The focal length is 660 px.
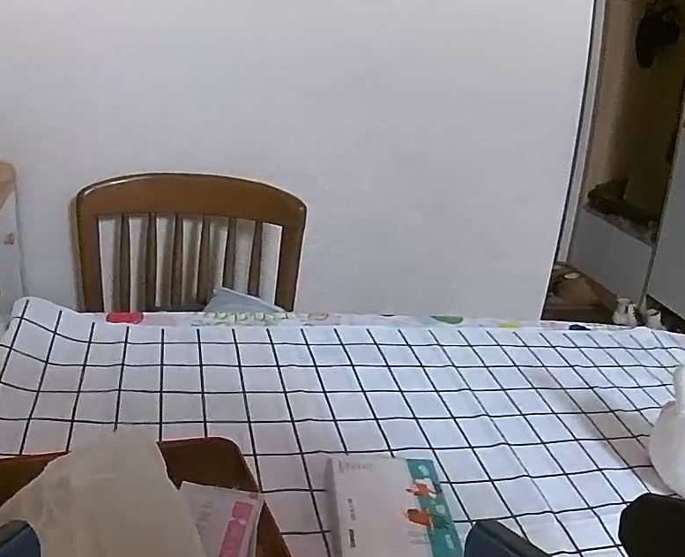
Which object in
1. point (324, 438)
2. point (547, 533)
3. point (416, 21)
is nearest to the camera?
point (547, 533)

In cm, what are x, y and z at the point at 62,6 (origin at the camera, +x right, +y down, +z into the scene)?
(-52.1, -54.8, 112.9)

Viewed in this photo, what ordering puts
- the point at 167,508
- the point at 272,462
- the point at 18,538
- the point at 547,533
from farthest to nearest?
the point at 272,462 → the point at 547,533 → the point at 167,508 → the point at 18,538

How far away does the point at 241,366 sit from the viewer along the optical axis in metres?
0.64

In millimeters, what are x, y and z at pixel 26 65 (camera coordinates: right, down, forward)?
(-599, -437, 1147)

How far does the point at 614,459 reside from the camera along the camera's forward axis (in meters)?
0.57

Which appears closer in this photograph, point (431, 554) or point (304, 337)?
point (431, 554)

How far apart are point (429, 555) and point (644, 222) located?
2.92m

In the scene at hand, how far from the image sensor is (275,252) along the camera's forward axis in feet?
4.36

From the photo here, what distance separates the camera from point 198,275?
1.33m

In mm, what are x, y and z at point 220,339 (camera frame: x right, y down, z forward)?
(-129, 64, 693)

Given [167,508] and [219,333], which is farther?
[219,333]

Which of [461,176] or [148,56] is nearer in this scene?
[148,56]

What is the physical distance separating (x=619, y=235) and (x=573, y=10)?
1.82 metres

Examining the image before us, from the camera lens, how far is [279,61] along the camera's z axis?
1301mm

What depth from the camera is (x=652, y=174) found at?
3019mm

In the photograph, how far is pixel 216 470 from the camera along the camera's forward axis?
1.407 ft

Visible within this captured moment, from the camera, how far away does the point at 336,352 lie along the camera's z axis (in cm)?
69.6

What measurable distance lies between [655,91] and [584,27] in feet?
6.10

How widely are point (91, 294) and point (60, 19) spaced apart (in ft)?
1.86

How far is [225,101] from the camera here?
1.30 meters

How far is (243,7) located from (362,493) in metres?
1.07

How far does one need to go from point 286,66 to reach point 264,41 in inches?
2.82
